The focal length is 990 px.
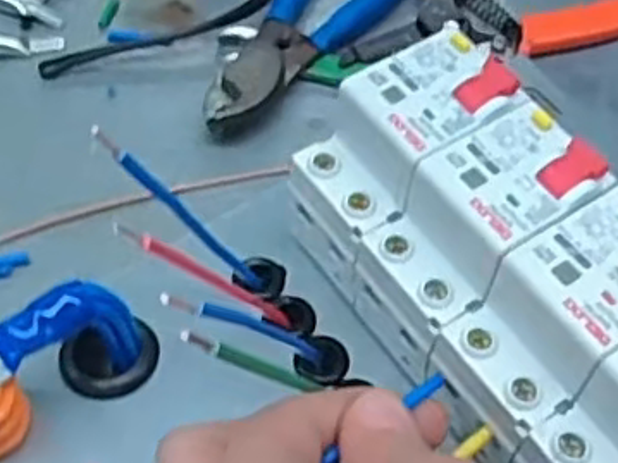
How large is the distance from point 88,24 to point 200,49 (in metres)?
0.05

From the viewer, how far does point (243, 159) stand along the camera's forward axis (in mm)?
377

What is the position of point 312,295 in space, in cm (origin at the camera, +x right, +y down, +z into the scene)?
(0.1, 2.1, 32.0)

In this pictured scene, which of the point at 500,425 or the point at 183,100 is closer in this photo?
the point at 500,425

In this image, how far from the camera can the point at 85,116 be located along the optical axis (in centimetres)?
38.5

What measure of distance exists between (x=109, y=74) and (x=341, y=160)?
146 millimetres

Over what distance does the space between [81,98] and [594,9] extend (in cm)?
21.9

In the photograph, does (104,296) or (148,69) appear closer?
(104,296)

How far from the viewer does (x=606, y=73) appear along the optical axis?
410 mm

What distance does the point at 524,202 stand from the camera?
261 mm

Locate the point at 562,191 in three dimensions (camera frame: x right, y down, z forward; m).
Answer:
(0.068, -0.011, 0.263)

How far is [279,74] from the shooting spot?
39.0 centimetres

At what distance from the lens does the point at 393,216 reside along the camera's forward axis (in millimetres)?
286

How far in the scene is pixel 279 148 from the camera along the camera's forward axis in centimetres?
37.9

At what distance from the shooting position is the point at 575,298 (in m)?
0.24

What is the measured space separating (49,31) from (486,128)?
21.6 cm

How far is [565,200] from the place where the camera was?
262 millimetres

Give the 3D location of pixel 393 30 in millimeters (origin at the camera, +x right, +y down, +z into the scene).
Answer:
(35, -85, 413)

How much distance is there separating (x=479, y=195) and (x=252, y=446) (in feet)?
0.30

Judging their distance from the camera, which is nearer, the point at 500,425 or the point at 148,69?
the point at 500,425

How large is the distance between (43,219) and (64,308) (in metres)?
0.09
